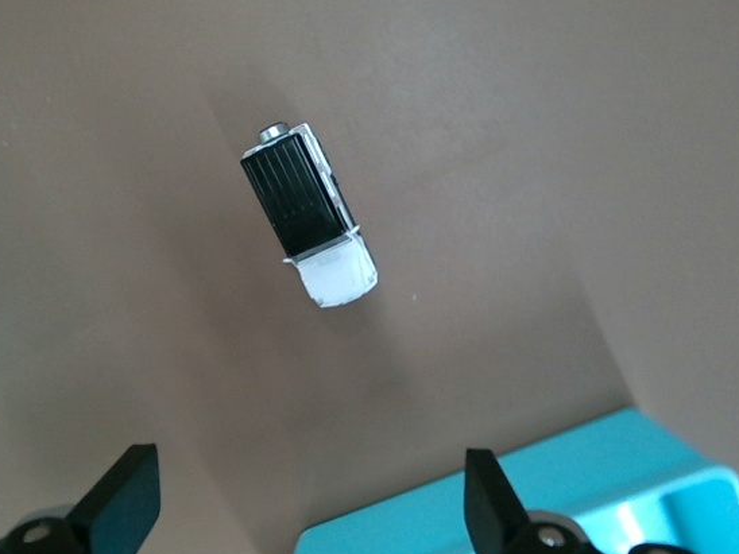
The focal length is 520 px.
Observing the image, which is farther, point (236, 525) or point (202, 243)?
point (236, 525)

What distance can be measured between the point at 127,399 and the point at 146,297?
0.09m

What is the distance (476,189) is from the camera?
382 millimetres

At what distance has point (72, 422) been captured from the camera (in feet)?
1.37

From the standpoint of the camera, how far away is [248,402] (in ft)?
1.36

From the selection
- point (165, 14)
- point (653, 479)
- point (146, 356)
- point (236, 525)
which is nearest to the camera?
point (653, 479)

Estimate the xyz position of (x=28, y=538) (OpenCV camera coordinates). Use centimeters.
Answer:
(-6.8, 5.2, 10.1)

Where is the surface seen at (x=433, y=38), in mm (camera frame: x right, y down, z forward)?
(44, -165, 359)

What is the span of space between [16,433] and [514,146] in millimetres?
457

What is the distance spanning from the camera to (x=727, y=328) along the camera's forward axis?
40.6cm

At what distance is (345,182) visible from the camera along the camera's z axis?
0.38m

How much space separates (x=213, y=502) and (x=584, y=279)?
13.79 inches

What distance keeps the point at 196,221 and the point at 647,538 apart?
45.1 cm

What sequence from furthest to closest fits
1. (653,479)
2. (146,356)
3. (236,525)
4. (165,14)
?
1. (236,525)
2. (146,356)
3. (165,14)
4. (653,479)

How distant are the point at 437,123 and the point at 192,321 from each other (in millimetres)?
237

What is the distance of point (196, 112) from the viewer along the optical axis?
14.46 inches

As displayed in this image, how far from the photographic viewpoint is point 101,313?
399 mm

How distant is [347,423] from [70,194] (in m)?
0.28

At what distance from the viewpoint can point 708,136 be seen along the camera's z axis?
14.76 inches

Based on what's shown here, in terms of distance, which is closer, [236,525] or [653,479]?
[653,479]

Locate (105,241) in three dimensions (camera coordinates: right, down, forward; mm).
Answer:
(-200, -27, 387)

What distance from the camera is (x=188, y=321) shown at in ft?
1.31

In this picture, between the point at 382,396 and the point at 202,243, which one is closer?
the point at 202,243
